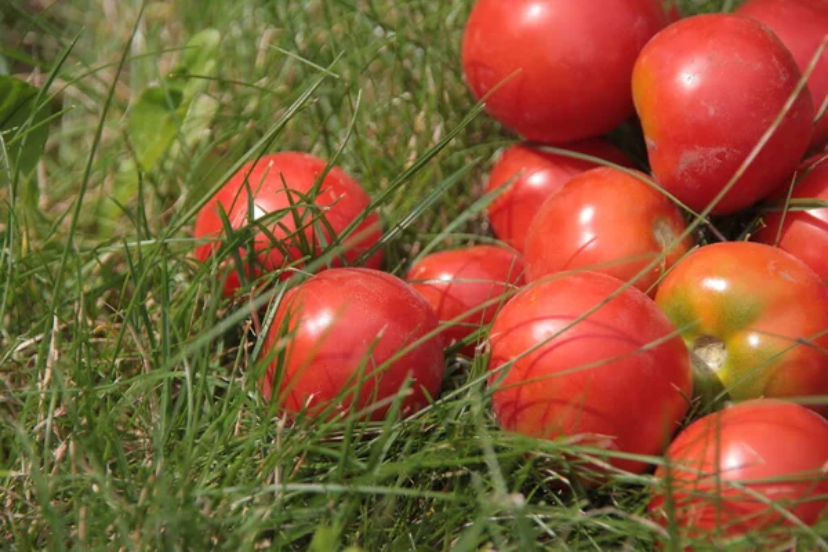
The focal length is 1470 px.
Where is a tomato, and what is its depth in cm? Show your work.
Location: (589, 366)
Edges: (493, 324), (686, 409)
Size in the image = sqrt((686 - 493)**2 + (409 - 324)**2) = 211 px
Actual size ~ 7.1 cm
Distance = focal length * actual size / size in the image = 1470 * 7.1 / 211 = 49.5 cm
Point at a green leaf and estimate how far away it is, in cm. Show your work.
Location: (155, 123)
Edges: (142, 169), (164, 91)
Size in the image = sqrt((164 - 142)**2 + (169 - 91)**2) = 81 px
Actual size ~ 3.5 cm
Distance = focal length * actual size / size in the image = 1470 * 3.5 / 81 = 63.5 cm
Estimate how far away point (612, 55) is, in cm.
57.0
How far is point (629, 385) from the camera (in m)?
0.49
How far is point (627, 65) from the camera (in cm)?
57.3
